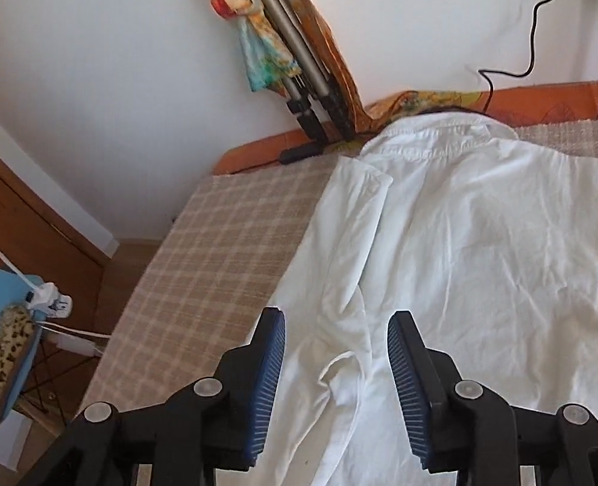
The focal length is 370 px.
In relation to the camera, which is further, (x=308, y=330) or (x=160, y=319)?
(x=160, y=319)

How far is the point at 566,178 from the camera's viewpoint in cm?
24.7

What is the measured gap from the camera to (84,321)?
4.665ft

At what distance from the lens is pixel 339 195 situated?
0.37 m

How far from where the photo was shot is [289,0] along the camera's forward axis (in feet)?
1.12

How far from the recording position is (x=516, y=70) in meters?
0.33

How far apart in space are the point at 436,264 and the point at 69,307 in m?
0.74

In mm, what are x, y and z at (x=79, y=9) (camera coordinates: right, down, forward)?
(-411, -407, 486)

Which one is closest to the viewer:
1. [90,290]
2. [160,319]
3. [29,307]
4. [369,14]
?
[369,14]

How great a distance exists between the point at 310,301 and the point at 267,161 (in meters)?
0.29

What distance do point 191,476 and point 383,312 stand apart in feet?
0.78

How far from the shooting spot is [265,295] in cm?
38.2

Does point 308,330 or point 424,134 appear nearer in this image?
point 308,330

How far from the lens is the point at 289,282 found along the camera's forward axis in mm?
355

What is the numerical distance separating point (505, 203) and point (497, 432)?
0.25 meters

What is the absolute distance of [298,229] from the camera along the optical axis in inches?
16.36

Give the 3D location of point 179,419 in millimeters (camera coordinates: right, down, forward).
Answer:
(-26, 37, 70)

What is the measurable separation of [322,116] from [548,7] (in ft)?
1.06

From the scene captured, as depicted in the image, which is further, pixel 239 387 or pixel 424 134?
pixel 424 134

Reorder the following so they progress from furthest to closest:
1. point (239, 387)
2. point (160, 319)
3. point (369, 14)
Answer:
point (160, 319) > point (369, 14) > point (239, 387)

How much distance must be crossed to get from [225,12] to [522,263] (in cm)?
37.0

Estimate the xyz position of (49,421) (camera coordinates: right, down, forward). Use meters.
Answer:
(-0.627, 0.449, 0.686)

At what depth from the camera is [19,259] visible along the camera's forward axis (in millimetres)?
1223
